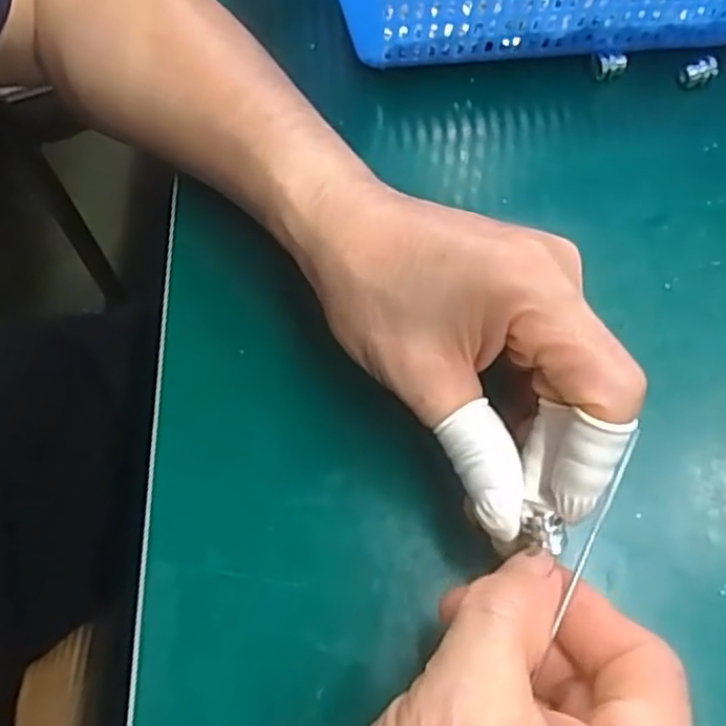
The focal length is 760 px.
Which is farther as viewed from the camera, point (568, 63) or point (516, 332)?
point (568, 63)

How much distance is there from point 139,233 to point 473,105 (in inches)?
42.13

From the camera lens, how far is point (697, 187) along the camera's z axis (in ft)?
1.146

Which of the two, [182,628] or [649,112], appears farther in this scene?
[649,112]

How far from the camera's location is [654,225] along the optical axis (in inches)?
13.53

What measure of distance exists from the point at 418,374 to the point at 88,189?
123.3cm

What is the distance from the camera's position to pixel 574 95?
38.2 cm

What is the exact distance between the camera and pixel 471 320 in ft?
0.751

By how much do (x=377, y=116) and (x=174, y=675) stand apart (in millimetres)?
277

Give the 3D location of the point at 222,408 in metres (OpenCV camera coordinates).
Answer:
(-0.054, 0.017, 0.301)

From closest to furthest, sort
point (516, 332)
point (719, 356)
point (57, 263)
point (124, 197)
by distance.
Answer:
point (516, 332) → point (719, 356) → point (57, 263) → point (124, 197)

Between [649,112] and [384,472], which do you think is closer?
[384,472]

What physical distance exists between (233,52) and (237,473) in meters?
0.170

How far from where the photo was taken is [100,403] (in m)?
0.504

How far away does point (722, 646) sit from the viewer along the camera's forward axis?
25.6 centimetres

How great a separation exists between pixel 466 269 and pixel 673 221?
0.555ft

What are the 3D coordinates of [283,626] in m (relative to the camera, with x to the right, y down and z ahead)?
(-0.026, 0.087, 0.263)

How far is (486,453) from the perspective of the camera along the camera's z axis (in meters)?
0.238

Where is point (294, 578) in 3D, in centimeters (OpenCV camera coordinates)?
(-2.3, 7.3, 26.9)

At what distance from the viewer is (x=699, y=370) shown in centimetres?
30.2

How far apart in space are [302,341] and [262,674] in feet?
0.389

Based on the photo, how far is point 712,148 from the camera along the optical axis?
14.12 inches

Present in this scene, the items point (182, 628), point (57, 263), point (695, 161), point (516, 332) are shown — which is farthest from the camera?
point (57, 263)
